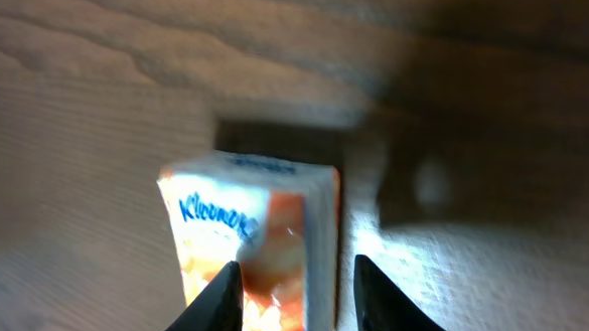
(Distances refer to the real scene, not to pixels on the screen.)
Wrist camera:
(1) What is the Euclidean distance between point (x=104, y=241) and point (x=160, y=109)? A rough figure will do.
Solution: 0.10 meters
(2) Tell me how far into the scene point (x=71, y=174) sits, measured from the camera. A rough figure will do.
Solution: 0.17 meters
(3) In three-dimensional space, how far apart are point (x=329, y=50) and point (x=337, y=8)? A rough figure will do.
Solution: 0.01 meters
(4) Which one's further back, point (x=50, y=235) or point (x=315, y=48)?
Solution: point (x=50, y=235)
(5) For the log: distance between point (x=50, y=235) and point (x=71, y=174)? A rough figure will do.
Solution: 0.06 meters
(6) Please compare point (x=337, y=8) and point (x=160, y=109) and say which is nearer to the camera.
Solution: point (x=337, y=8)
